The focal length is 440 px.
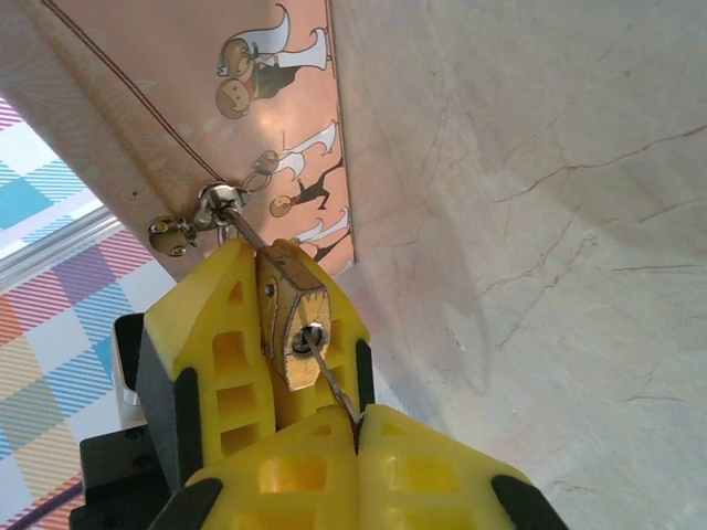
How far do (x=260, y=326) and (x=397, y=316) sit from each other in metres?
0.149

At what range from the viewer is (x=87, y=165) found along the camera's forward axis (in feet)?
0.394

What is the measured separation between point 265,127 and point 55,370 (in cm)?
78.7

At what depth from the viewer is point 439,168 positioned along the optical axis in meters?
0.127

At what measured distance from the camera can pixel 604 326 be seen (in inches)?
4.04

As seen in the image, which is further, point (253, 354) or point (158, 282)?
point (158, 282)

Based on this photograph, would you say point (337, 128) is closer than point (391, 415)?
No

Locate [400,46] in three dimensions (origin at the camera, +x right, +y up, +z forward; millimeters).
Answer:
(13, 56, 111)

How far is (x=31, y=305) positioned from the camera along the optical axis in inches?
30.29

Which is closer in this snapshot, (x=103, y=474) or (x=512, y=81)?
(x=512, y=81)

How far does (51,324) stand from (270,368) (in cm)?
82.0

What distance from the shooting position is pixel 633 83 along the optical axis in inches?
2.61

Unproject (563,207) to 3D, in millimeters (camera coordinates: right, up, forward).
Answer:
(47, 13, 93)

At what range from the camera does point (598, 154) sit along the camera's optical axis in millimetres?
78

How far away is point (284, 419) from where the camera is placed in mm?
125

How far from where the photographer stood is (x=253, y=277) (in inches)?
4.61

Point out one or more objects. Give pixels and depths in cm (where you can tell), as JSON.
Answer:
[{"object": "key", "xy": [334, 381]}, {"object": "padlock", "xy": [288, 315], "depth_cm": 10.3}]

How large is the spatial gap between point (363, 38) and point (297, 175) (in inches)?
2.46
